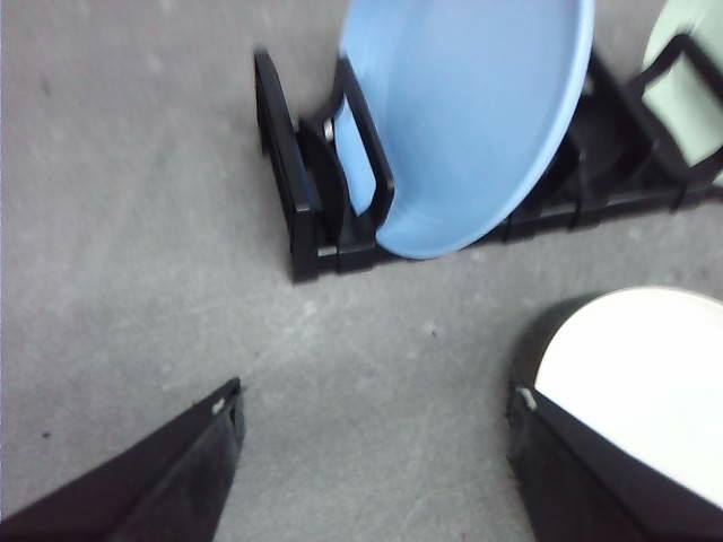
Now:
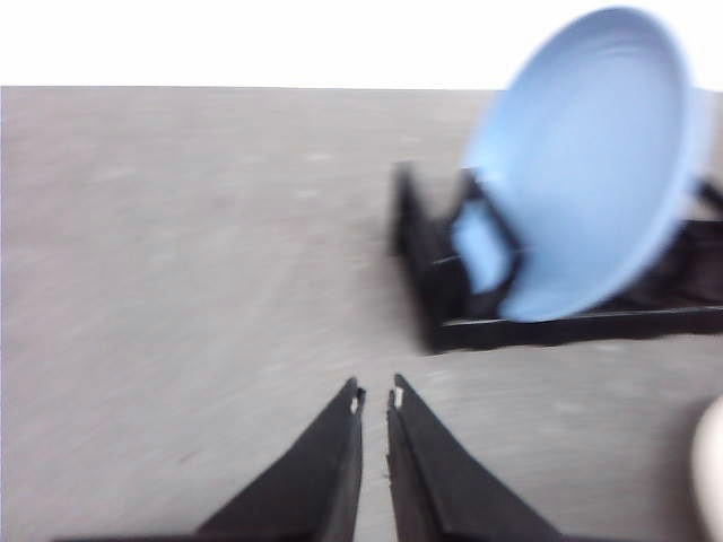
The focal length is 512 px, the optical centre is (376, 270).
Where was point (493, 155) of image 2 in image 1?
[369, 32]
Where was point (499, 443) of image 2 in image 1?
[366, 373]
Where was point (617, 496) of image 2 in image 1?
[466, 413]
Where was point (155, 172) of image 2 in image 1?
out of view
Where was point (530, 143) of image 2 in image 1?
[410, 22]
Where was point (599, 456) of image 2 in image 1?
[455, 376]
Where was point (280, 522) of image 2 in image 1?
on the gripper
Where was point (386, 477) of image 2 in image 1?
[256, 424]
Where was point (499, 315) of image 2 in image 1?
[374, 241]
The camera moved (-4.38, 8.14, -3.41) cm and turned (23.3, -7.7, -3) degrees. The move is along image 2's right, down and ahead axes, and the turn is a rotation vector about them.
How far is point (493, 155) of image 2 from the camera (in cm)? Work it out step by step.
In image 1: (369, 32)
Lens distortion: small
Corrected for the turn = (369, 32) rotated by (-23.3, 7.7, 3) degrees = (443, 256)
Disparity in y = 256 - 155 = 101 px
Pixels from centre = 256 - 270 = -14 px
Depth = (focal length · move down - pixels from centre · move ahead) / disparity = (512 · 8.14 - (-14) · (-3.41)) / 101 = (4167.68 - 47.74) / 101 = 4119.94 / 101 = 40.8 cm
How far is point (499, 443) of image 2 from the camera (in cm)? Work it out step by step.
In image 1: (366, 373)
Lens distortion: small
Corrected for the turn = (366, 373) rotated by (-23.3, 7.7, 3) degrees = (428, 627)
Disparity in y = 627 - 443 = 184 px
Pixels from centre = 627 - 270 = 357 px
Depth = (focal length · move down - pixels from centre · move ahead) / disparity = (512 · 8.14 - 357 · (-3.41)) / 184 = (4167.68 - (-1217.37)) / 184 = 5385.05 / 184 = 29.3 cm
